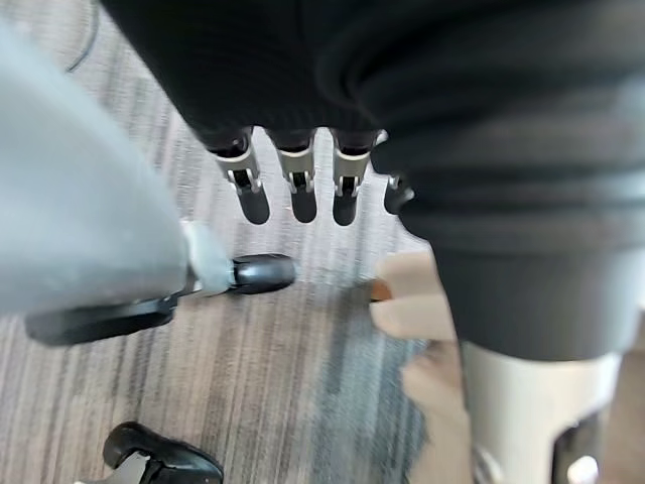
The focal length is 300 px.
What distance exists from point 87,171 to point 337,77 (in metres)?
0.13

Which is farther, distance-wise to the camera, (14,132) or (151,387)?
(151,387)

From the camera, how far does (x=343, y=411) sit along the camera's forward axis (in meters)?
0.56

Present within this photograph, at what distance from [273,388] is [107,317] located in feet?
1.24

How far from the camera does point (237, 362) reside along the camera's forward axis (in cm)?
53.9

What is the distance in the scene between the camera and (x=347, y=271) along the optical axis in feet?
1.92

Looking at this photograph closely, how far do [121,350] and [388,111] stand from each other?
1.989 feet

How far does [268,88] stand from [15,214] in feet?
0.36

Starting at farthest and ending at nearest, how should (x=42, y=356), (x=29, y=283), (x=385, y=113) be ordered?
(x=42, y=356) > (x=29, y=283) > (x=385, y=113)

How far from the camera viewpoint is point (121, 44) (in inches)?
21.80

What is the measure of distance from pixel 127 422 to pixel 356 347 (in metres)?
0.40

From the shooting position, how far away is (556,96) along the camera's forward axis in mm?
47

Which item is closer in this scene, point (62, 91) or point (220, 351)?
point (62, 91)

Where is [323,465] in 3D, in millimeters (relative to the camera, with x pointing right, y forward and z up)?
(-15, 553, -386)

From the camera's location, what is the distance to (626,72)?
1.72 inches

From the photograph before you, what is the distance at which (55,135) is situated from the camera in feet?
0.37

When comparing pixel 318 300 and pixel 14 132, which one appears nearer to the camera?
pixel 14 132

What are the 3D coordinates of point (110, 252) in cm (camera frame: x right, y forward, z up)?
(-12.5, 17.4, -0.1)

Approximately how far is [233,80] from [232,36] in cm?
1.2

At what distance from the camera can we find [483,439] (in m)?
0.08

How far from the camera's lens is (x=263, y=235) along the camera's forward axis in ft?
1.85

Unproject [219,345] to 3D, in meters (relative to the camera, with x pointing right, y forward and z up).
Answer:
(-0.197, 0.536, -0.165)

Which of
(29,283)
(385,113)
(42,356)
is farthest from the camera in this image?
(42,356)
